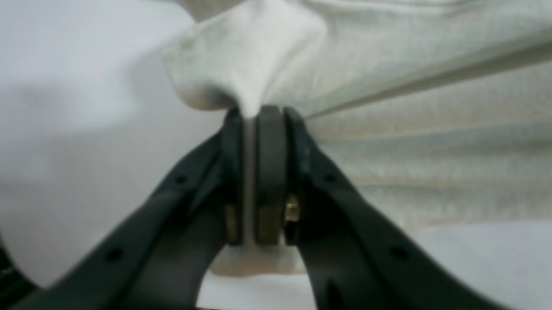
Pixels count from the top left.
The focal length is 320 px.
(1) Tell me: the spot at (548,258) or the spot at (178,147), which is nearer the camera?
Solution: the spot at (548,258)
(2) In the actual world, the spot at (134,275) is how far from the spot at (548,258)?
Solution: 0.178 metres
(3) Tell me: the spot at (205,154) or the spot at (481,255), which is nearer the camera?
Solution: the spot at (205,154)
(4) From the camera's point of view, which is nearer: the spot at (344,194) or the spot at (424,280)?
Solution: the spot at (424,280)
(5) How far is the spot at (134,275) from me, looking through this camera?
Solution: 0.057 metres
